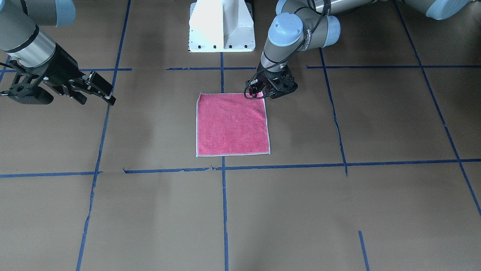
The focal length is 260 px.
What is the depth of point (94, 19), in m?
1.071
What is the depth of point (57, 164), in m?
0.814
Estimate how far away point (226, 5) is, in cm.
91.9
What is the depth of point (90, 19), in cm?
107.0
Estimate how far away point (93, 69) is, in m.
0.966
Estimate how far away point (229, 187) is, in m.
0.811
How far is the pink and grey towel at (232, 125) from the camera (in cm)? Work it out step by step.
Actual size: about 24.9 cm
Endpoints: (196, 125), (268, 125)
Apparent size = 268 - 196 = 72 px
Depth = focal length * actual size / apparent size = 260 * 24.9 / 72 = 89.9 cm
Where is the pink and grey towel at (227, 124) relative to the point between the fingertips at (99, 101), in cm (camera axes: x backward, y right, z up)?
-22.8, 31.7, -4.6
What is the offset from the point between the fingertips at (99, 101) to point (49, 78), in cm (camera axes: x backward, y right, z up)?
13.6, -2.6, 2.9
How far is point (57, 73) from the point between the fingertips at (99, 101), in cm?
14.3
